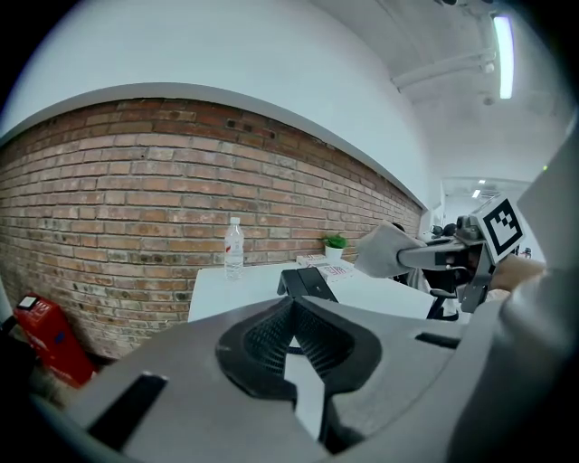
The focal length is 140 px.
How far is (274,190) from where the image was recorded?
621 mm

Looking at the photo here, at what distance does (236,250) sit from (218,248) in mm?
153

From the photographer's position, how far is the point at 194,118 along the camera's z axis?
39.5 cm

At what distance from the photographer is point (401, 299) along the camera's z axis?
40.3 centimetres

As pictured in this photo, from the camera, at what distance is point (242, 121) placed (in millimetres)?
490

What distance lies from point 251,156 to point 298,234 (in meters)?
0.443

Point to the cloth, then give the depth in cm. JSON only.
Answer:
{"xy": [386, 250], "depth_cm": 20.4}

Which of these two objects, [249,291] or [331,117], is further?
[331,117]

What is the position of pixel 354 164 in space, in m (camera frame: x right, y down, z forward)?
(0.449, -0.477, 0.865)

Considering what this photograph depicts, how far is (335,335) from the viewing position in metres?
0.063

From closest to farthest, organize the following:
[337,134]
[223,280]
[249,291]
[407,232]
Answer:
1. [249,291]
2. [223,280]
3. [337,134]
4. [407,232]

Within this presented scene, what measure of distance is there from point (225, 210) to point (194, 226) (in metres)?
0.144

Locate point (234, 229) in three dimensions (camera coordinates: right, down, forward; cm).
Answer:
(-19.0, -0.6, 44.3)

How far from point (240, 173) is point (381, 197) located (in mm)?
1197

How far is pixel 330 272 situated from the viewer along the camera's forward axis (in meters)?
0.547

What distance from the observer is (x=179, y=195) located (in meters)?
0.432

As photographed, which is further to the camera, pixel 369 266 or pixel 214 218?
pixel 214 218

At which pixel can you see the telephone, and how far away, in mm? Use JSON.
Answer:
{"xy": [308, 282], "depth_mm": 359}

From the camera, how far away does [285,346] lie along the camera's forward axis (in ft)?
0.290
